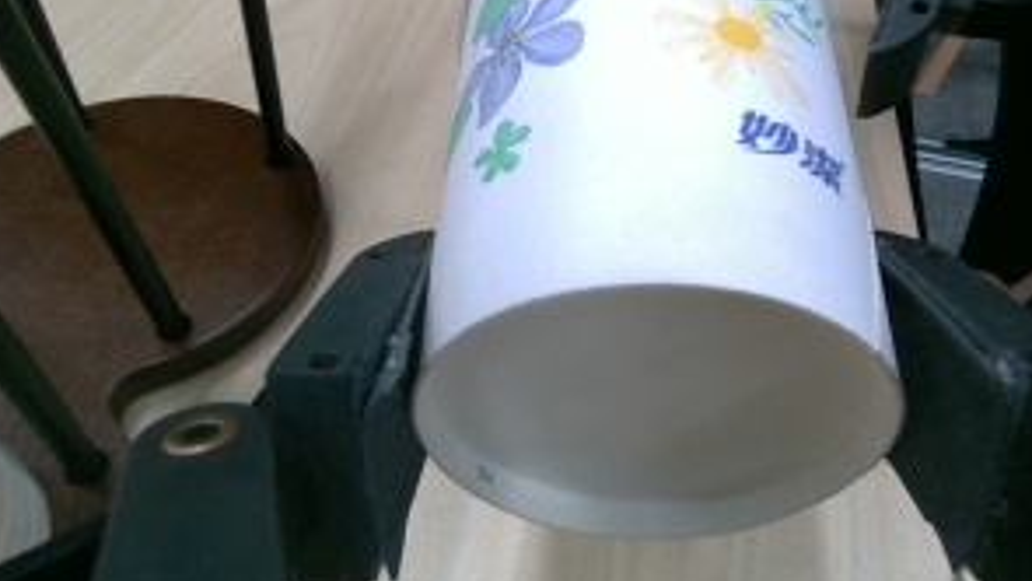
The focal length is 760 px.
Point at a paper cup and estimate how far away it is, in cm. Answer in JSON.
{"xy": [659, 397], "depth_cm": 7.3}
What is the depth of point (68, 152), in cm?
14.0
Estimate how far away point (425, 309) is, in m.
0.080
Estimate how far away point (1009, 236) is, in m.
0.444
